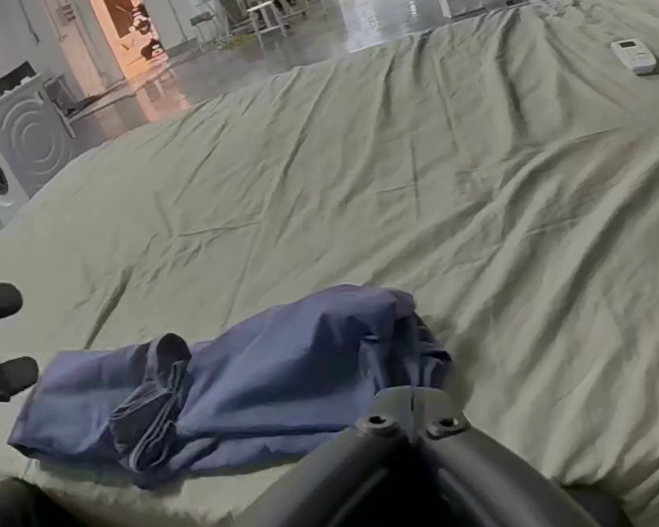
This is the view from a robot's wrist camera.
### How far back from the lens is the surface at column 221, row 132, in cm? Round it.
~97 centimetres

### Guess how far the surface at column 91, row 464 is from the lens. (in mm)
~370 millimetres

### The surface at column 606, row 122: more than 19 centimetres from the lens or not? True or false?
True

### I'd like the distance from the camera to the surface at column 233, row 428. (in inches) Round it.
~13 inches

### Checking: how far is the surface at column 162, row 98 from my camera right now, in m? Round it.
~4.65 metres

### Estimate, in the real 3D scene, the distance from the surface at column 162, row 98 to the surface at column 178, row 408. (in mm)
~5012 millimetres

